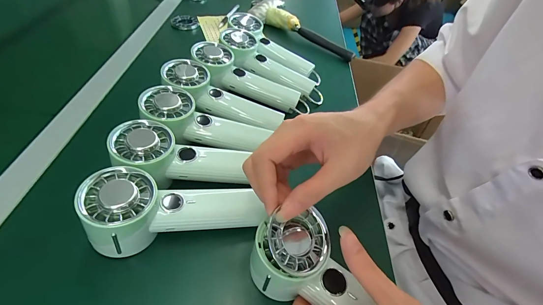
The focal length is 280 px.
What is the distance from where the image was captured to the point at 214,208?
284 mm

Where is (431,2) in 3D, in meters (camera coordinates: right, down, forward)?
(0.763, -0.716, 1.340)

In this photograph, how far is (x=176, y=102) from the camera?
1.108 feet

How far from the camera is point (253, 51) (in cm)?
46.4

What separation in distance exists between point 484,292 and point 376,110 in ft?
0.77

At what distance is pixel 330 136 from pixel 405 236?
0.904ft

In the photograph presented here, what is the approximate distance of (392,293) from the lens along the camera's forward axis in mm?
202

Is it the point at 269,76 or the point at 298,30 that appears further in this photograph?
the point at 298,30

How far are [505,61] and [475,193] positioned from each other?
124 mm

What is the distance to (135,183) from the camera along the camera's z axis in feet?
0.88

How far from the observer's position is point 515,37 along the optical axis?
247 millimetres

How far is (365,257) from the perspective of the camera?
22.1 centimetres

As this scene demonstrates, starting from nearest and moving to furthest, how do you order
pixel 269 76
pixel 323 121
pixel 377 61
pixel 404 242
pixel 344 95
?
pixel 323 121 → pixel 404 242 → pixel 269 76 → pixel 344 95 → pixel 377 61

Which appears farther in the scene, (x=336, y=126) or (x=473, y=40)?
(x=473, y=40)

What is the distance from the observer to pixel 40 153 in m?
0.35

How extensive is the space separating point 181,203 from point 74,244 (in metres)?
0.12

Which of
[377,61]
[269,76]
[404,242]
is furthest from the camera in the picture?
[377,61]

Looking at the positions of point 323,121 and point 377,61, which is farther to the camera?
point 377,61

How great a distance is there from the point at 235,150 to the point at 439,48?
300 mm

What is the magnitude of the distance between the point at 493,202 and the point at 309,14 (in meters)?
1.04

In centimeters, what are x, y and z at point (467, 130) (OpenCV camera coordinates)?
(20.1, -2.3, 28.9)

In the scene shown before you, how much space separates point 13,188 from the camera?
31.9cm

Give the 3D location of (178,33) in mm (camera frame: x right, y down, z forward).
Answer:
(-194, -248, 585)
